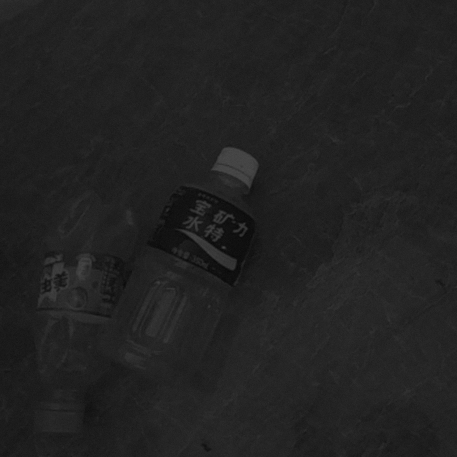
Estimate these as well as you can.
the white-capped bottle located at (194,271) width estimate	6.4 cm
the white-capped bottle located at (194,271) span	15.6 cm
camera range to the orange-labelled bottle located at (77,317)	33.0 cm
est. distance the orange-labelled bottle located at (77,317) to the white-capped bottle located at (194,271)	8.3 cm
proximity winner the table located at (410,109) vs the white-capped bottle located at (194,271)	the white-capped bottle
